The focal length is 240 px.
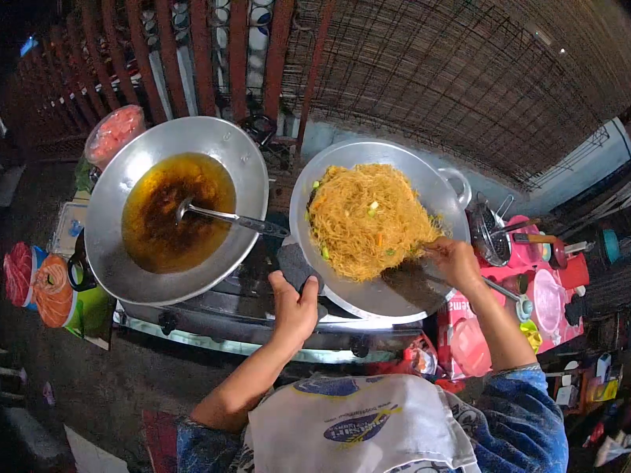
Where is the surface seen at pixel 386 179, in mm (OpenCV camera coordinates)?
(131, -108, 430)

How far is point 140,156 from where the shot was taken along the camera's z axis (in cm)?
40.9

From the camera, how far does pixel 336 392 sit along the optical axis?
25.1 centimetres

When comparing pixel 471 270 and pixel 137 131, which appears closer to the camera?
pixel 471 270

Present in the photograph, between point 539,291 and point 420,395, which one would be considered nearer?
point 420,395

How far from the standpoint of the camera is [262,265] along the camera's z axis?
18.23 inches

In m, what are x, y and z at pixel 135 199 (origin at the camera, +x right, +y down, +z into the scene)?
(-0.399, -0.084, 0.421)

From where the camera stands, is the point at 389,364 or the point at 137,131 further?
the point at 137,131

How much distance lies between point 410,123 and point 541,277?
1.010 metres

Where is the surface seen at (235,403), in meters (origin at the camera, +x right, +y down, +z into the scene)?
(-0.109, 0.214, 0.248)

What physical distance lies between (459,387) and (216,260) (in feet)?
2.511

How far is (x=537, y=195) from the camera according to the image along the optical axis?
1.299 metres

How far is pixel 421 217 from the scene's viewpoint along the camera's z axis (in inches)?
19.26

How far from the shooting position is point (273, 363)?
0.906 ft

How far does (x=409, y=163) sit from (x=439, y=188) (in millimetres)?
91

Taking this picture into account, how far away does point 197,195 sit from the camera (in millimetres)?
458

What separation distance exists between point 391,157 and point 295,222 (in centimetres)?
28.2

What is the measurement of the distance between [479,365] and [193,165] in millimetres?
903

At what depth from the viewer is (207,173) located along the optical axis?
0.468 m

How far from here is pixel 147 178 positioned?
1.451 feet

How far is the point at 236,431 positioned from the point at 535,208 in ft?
7.782

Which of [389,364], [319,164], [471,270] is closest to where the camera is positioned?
[471,270]

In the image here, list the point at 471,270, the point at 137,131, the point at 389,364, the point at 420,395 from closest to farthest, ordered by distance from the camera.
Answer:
the point at 420,395
the point at 471,270
the point at 389,364
the point at 137,131
